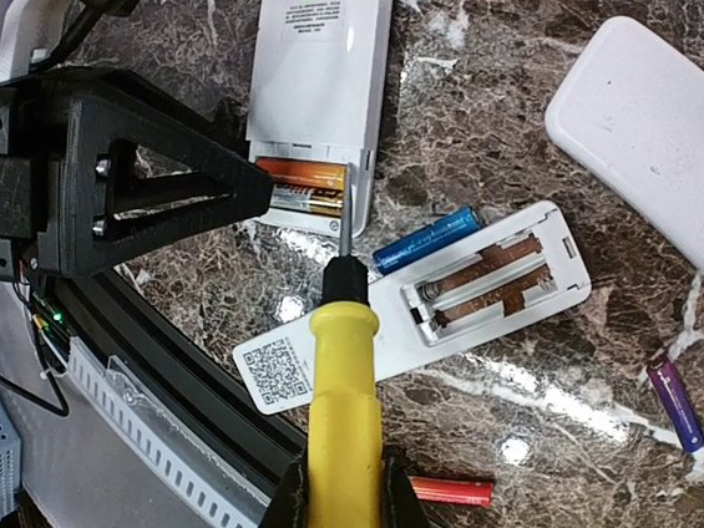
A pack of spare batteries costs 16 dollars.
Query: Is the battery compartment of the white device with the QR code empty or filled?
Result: It is empty.
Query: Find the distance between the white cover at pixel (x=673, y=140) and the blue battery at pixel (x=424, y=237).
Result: Approx. 3.7 inches
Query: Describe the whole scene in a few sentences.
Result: A yellow tool with a thin metal tip reaches over a brown marbled surface toward a white device holding batteries. Another white device with a QR code lies nearby, with loose batteries of different colours scattered around. A black gripper-like part and some cables are visible on the left.
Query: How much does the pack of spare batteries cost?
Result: 16 dollars
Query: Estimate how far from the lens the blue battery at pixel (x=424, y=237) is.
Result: Approx. 6.0 inches
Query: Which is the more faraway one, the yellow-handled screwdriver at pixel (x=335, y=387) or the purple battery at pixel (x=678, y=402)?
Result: The purple battery
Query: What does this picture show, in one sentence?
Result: It shows a yellow-handled tool and a black mechanical part over a marbled surface with white battery-powered devices and loose batteries.
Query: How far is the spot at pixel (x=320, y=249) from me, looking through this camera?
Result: Approx. 7.2 inches
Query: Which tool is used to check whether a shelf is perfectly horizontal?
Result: A spirit level is used to check that a shelf is horizontal.
